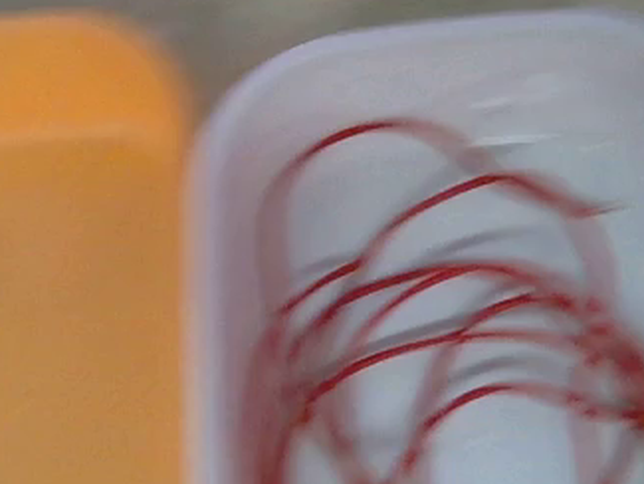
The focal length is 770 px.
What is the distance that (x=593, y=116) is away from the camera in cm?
26.6

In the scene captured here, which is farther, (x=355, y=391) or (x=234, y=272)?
(x=355, y=391)

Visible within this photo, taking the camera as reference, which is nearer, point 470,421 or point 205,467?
point 205,467

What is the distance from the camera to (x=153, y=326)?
28.7cm

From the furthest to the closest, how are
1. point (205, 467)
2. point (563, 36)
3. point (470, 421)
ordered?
point (470, 421) > point (563, 36) > point (205, 467)

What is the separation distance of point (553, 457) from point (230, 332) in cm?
11.7

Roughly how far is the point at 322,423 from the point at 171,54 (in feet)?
0.53

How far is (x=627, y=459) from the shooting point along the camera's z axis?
25.2cm

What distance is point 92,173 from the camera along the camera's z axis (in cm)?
30.6

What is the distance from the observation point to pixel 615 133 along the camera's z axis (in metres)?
0.27

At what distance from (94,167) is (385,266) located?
12.2cm

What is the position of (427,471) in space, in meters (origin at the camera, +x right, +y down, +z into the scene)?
(0.036, 0.078, 0.261)

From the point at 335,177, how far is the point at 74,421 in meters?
0.13

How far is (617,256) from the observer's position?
271mm

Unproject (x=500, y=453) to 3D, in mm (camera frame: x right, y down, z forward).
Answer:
(61, 72, 260)

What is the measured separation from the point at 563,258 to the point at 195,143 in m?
0.14

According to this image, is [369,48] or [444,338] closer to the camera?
[369,48]

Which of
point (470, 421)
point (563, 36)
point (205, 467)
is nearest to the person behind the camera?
point (205, 467)

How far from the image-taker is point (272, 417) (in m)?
0.27

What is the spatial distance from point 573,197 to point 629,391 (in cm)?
7.1

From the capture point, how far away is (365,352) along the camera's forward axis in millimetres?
274

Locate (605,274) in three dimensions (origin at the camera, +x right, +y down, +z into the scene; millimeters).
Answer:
(100, 12, 270)

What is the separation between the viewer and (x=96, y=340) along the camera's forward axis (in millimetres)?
289
